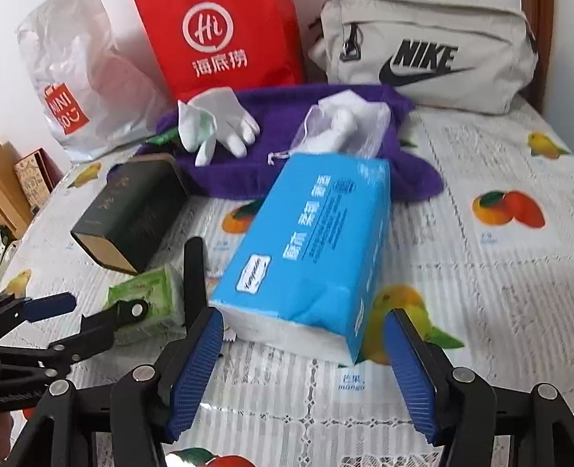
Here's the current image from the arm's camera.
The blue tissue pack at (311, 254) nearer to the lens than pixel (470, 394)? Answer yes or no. No
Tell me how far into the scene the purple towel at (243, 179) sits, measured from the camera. 309 mm
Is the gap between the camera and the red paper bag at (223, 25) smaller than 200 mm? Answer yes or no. No
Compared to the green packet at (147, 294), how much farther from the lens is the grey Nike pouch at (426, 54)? 104 mm
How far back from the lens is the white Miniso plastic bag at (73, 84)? 365 mm
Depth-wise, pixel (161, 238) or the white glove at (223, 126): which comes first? Pixel (161, 238)
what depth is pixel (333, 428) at 162 mm
